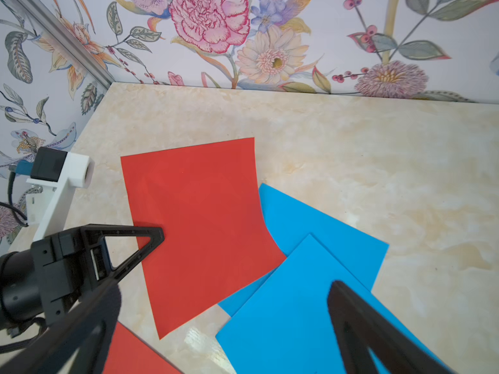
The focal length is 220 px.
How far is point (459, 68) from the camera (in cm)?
28.6
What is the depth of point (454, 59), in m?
0.280
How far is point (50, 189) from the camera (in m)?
0.201
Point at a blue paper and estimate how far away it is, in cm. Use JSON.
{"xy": [294, 221], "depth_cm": 33.4}
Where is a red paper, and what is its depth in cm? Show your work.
Pixel: (193, 191)
Opposite edges: (189, 147), (221, 300)
Apparent span = √((221 - 189)² + (300 - 147)²) = 156 px
Real span ≈ 19.1 cm
Depth = focal length × real span / apparent span = 220 × 19.1 / 156 = 26.9 cm
